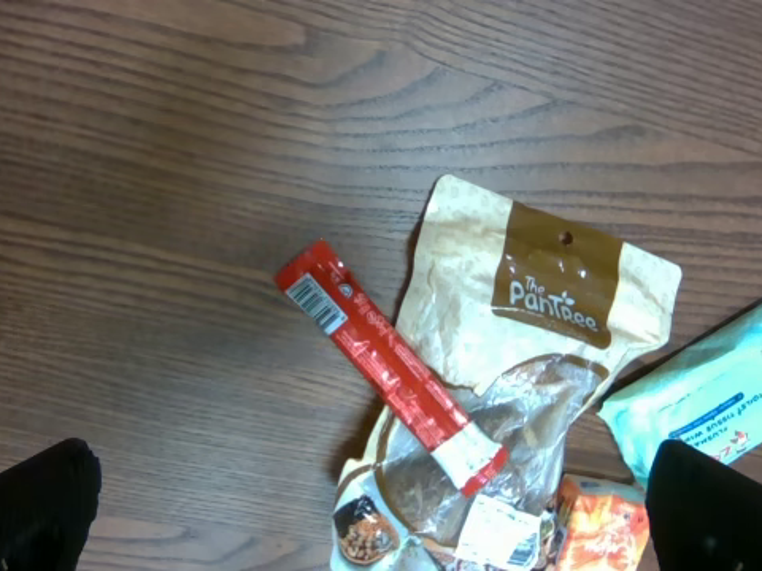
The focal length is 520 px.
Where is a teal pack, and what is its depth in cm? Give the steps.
Position in the image: (742, 383)
Endpoints: (692, 346), (751, 448)
Span in the image = sqrt((751 - 692)**2 + (448 - 346)**2) = 118 px
Actual span ~ 6.9 cm
Depth = focal length * actual span / span in the image = 520 * 6.9 / 118 = 30.4 cm
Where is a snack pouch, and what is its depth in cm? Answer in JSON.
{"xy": [538, 302], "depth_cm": 26.5}
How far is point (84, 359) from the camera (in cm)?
27.0
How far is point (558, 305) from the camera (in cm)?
26.8
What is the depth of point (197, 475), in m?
0.29
